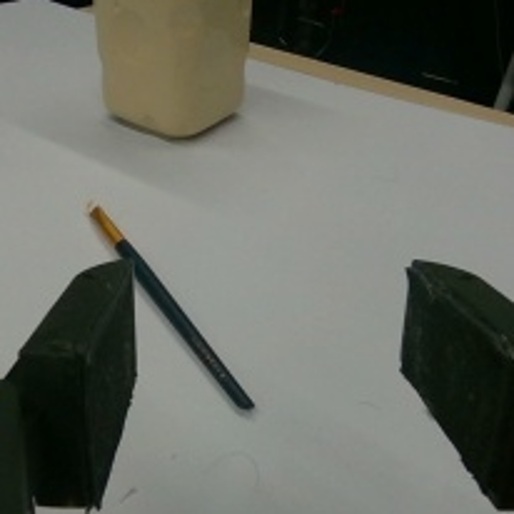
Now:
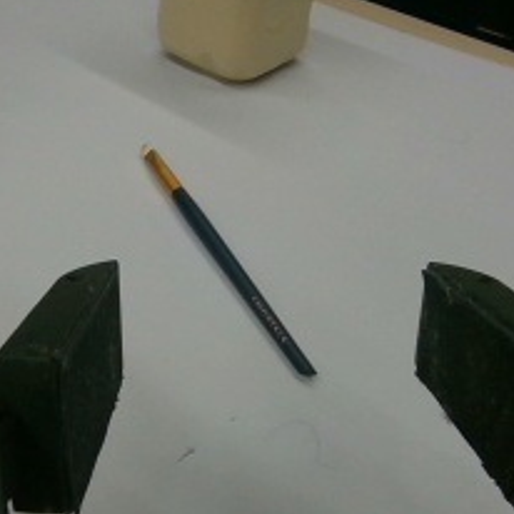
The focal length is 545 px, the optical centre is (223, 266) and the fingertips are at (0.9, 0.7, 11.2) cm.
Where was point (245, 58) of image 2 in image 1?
[185, 116]
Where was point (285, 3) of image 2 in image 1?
[219, 63]
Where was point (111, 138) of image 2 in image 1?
[56, 199]
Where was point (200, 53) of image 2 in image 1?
[143, 114]
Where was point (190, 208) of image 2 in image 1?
[132, 258]
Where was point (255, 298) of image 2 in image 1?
[195, 338]
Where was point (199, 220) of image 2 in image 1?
[141, 269]
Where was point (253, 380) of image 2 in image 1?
[193, 417]
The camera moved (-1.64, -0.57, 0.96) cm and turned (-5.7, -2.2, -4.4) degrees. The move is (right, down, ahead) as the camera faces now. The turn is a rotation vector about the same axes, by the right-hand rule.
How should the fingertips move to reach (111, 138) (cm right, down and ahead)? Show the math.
Match in image 1: (56, 199)
Lens distortion: small
Corrected for the turn = (56, 199) rotated by (5.7, 2.2, 4.4) degrees = (84, 132)
Shift in x = 84 − 111 = -27 px
Pixels from centre = 84 − 223 = -139 px
Depth = (focal length × move right − pixels from centre × move ahead) / shift = (545 × (-1.64) − (-139) × 0.96) / (-27) = (-893.8 − (-133.44)) / (-27) = -760.36 / (-27) = 28.2 cm
Right of the camera = (x − centre x) × depth / focal length = (111 − 223) × 28.2 / 545 = -5.8 cm
Down from the camera = (y − centre y) × depth / focal length = (138 − 266) × 28.2 / 545 = -6.6 cm
Offset = (right, down, depth) − fingertips = (-5.8, -6.6, 28.2) − (0.9, 0.7, 11.2) = (-6.7, -7.3, 17.0) cm
Between the fingers? no
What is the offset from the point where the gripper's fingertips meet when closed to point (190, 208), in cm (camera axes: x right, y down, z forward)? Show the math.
Match in image 1: (132, 258)
Lens distortion: small
Corrected for the turn = (132, 258) rotated by (5.7, 2.2, 4.4) degrees = (156, 198)
Shift in x = 156 − 190 = -34 px
Pixels from centre = 156 − 223 = -67 px
Depth = (focal length × move right − pixels from centre × move ahead) / shift = (545 × (-1.64) − (-67) × 0.96) / (-34) = (-893.8 − (-64.32)) / (-34) = -829.48 / (-34) = 24.4 cm
Right of the camera = (x − centre x) × depth / focal length = (190 − 223) × 24.4 / 545 = -1.5 cm
Down from the camera = (y − centre y) × depth / focal length = (208 − 266) × 24.4 / 545 = -2.6 cm
Offset = (right, down, depth) − fingertips = (-1.5, -2.6, 24.4) − (0.9, 0.7, 11.2) = (-2.4, -3.3, 13.2) cm
Between the fingers? no
